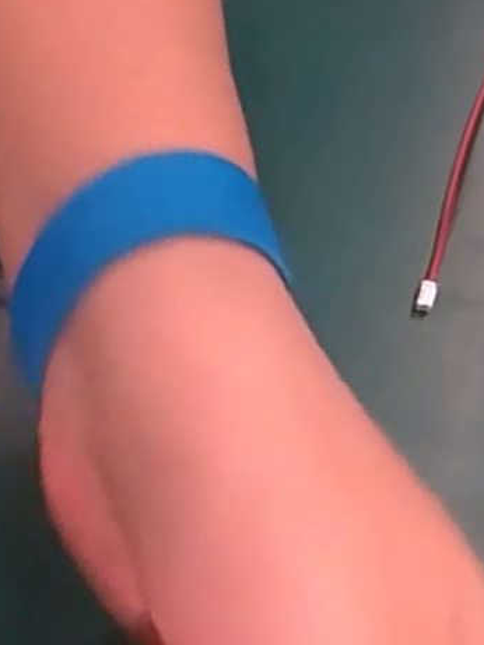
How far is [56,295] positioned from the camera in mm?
171

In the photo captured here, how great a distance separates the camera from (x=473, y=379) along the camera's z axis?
255 mm

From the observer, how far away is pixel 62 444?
0.17m

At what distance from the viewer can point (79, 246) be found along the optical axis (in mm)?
163

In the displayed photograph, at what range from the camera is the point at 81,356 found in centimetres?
15.9

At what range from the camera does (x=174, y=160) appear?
16.2 cm

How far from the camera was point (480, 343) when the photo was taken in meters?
0.26
